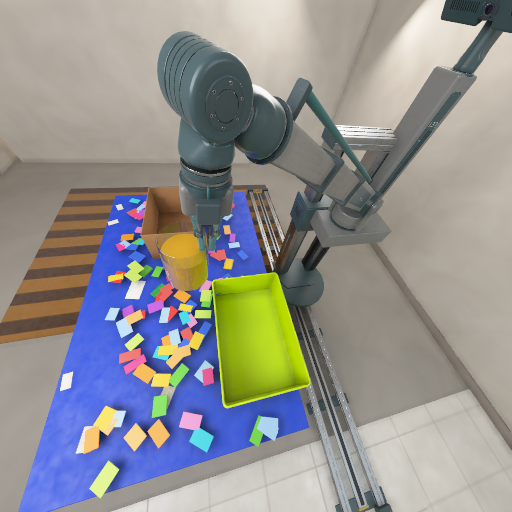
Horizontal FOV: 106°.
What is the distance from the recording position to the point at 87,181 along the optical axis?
2.28 m

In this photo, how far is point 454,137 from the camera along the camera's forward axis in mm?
1402

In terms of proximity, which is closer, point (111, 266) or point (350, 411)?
point (111, 266)

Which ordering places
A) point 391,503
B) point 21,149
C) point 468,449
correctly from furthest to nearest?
point 21,149
point 468,449
point 391,503

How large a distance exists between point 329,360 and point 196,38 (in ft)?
5.56

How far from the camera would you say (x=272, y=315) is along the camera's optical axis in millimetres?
869

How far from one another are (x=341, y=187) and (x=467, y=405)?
2031 mm

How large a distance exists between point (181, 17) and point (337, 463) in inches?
141.36

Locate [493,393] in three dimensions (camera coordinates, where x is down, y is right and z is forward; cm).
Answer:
(96.0, 165.8, 133.5)

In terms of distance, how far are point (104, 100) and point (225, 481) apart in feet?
11.08

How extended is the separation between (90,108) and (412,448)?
405.0 centimetres

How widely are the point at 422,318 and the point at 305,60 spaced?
2.92 metres

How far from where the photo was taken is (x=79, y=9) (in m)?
1.57

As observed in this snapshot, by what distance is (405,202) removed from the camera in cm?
179.7

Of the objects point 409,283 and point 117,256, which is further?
point 409,283

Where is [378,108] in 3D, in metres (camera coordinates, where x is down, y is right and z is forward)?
(-1.519, 1.262, 1.970)

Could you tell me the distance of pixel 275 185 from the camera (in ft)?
8.85

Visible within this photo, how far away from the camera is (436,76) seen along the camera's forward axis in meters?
0.64

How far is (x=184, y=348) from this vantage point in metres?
0.73

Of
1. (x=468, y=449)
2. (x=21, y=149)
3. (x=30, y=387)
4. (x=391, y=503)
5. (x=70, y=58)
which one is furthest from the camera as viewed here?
(x=21, y=149)

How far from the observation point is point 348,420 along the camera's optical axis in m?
1.23

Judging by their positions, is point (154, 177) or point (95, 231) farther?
point (154, 177)

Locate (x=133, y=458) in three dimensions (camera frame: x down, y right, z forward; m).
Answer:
(0.605, -0.366, 0.571)
